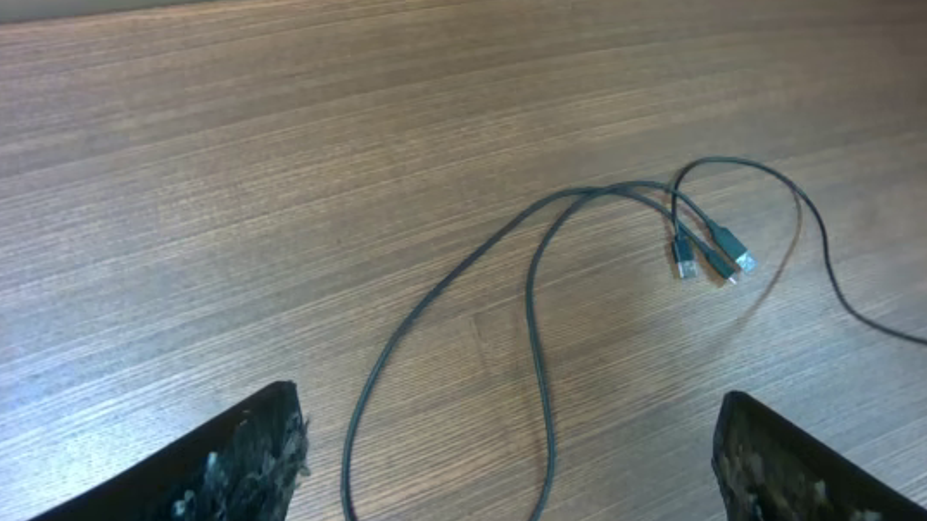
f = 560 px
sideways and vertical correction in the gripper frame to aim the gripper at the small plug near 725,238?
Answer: 6.6 inches to the right, 5.6 inches down
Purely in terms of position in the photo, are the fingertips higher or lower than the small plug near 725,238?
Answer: lower
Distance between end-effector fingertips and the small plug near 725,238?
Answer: around 15.4 inches
